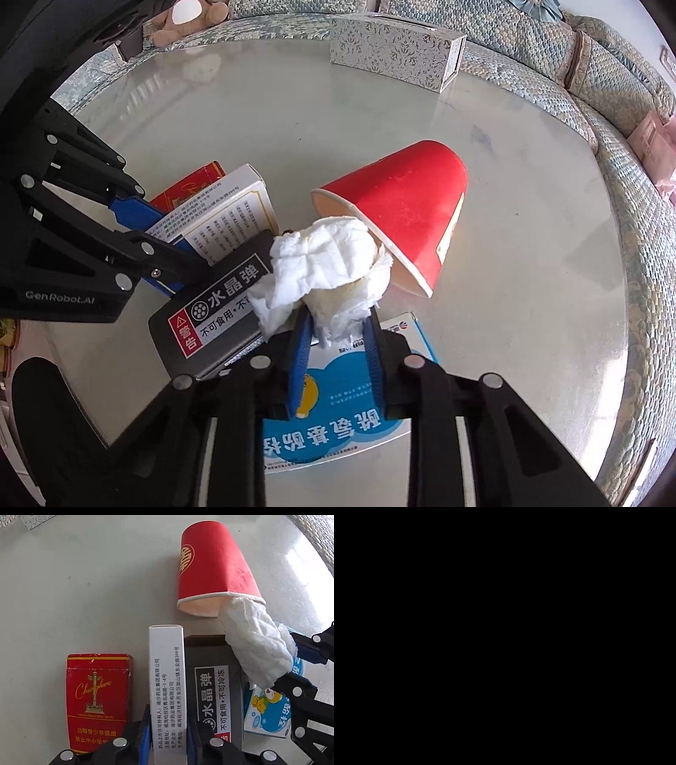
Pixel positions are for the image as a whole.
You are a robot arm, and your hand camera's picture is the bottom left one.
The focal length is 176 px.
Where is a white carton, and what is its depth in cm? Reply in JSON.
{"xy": [167, 689], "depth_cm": 9.6}
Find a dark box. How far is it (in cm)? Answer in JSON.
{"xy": [213, 695], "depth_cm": 13.2}
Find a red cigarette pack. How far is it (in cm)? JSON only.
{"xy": [97, 701], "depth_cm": 12.9}
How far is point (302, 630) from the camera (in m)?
0.172
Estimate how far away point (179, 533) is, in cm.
17.4
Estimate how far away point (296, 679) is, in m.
0.097
